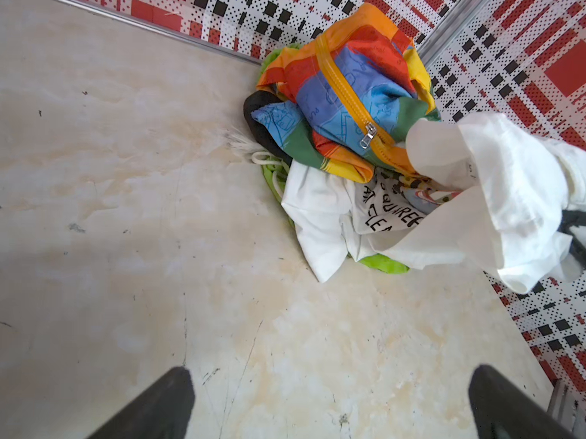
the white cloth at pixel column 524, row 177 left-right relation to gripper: Right.
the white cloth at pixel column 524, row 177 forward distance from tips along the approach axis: 135 millimeters.
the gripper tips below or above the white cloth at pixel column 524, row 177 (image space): Below.
